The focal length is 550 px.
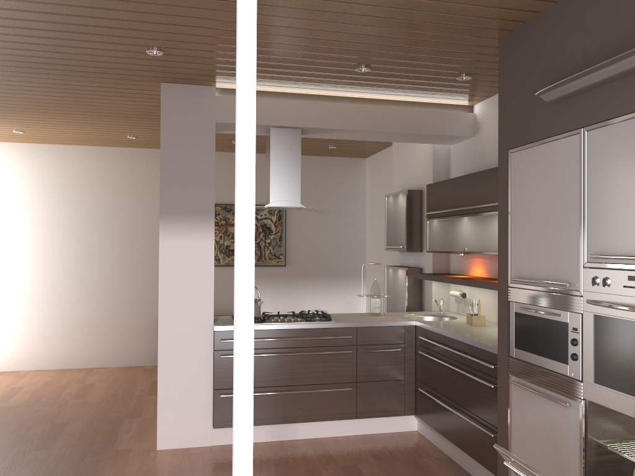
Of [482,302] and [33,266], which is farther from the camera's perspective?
[33,266]

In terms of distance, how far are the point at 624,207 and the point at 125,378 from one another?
5.46 meters

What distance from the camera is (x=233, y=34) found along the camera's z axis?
3.12m

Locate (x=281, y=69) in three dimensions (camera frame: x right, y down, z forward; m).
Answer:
(-0.24, -1.15, 3.73)

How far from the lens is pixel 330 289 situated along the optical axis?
24.2 ft

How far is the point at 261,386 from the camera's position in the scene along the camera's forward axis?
4125mm

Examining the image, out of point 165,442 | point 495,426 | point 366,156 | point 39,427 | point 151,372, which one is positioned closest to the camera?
point 495,426

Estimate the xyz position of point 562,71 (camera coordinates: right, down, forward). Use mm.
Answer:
(1172, -798, 2635)

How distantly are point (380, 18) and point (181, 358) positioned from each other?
107 inches

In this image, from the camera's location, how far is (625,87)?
2249 mm

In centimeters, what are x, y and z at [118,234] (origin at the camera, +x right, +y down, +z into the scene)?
(-245, -4, 676)

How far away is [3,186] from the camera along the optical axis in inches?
255

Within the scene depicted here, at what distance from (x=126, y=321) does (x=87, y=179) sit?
1799 millimetres

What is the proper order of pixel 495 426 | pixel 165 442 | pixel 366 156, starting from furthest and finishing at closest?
pixel 366 156, pixel 165 442, pixel 495 426

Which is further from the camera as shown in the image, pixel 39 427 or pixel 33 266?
pixel 33 266

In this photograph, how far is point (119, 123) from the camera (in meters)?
5.45

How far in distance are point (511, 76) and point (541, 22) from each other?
1.09ft

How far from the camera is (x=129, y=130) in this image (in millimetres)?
5771

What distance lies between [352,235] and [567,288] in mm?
4904

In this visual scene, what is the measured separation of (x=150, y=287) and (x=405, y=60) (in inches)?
180

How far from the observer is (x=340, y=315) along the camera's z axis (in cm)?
475

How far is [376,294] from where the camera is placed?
185 inches
